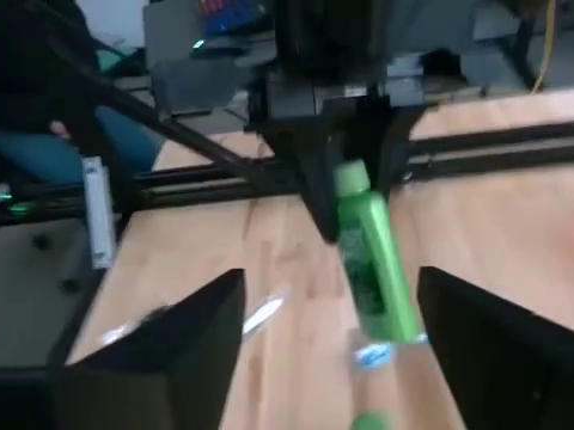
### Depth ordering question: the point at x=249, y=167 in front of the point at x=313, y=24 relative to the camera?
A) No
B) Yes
A)

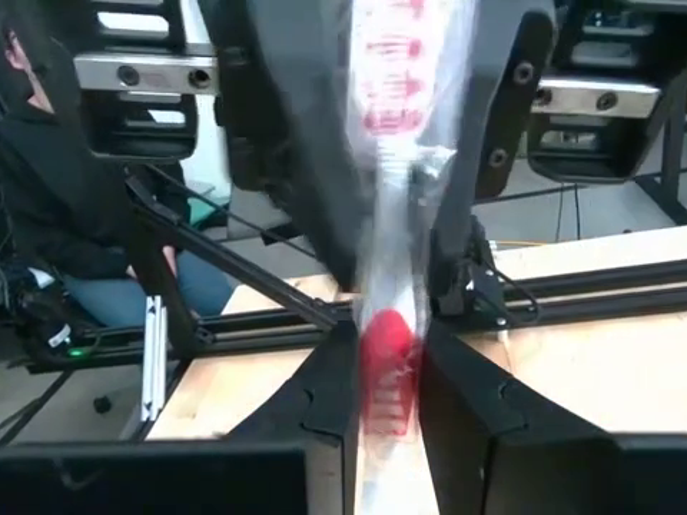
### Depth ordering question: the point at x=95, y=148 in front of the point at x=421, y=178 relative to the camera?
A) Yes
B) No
B)

